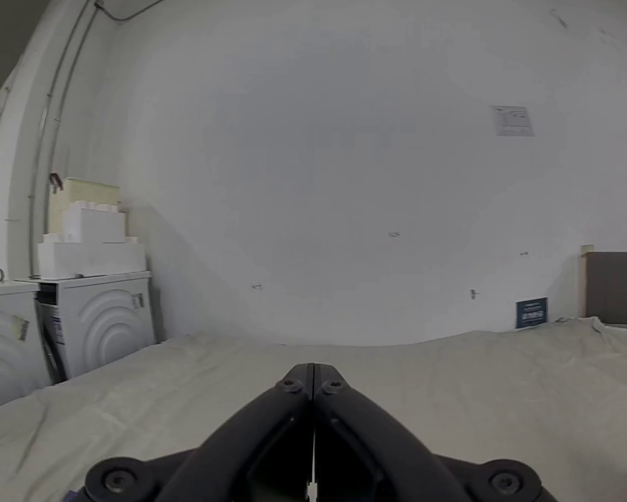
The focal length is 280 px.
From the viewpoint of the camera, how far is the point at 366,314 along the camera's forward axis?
3.878ft

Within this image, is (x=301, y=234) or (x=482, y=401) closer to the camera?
(x=482, y=401)

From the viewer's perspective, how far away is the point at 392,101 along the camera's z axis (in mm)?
1153

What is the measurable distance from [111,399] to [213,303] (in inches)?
30.63

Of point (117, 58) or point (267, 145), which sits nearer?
point (267, 145)

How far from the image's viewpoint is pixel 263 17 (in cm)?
129.3

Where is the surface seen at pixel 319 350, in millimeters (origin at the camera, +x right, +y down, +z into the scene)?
(24, 408, 1098)

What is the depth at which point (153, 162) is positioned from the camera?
1.448 meters

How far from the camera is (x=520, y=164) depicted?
3.349 feet

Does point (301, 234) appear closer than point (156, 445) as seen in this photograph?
No

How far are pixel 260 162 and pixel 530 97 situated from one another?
4.662ft

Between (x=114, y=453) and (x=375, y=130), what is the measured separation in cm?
143.1

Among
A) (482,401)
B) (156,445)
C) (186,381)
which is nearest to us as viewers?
(156,445)

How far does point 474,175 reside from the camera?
107.7 cm

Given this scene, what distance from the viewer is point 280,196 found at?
4.165ft

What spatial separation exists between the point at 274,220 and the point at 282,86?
2.314 ft

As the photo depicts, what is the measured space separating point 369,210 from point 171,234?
1.048m

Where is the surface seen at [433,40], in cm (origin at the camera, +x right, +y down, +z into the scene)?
(62.3, -108.7, 109.1)

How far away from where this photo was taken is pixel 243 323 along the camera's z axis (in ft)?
4.301

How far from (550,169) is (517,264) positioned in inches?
19.72

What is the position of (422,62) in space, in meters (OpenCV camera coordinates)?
(0.541, -0.931, 1.111)

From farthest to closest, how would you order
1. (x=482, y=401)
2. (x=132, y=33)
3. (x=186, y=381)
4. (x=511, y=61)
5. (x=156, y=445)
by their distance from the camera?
(x=132, y=33) > (x=511, y=61) > (x=186, y=381) > (x=482, y=401) > (x=156, y=445)

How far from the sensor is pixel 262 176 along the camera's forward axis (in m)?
1.289
